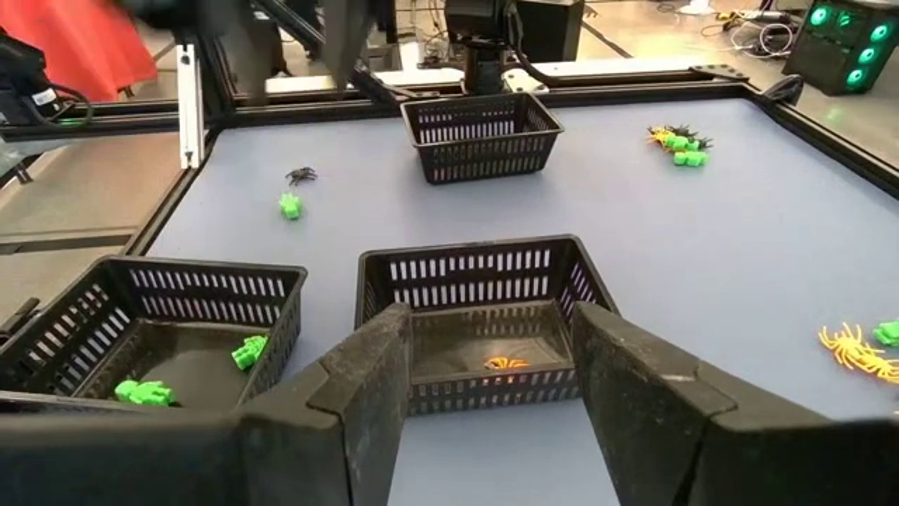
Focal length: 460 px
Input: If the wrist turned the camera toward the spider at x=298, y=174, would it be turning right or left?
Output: left
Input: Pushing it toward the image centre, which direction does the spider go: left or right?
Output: right
